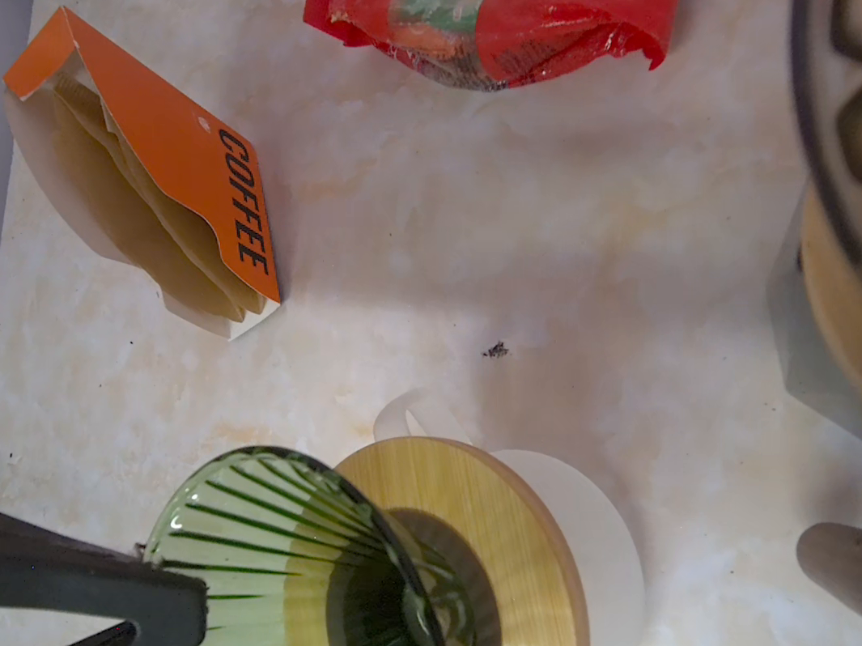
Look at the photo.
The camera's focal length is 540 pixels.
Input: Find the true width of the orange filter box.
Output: 3.7 in
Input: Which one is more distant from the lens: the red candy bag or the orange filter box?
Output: The orange filter box
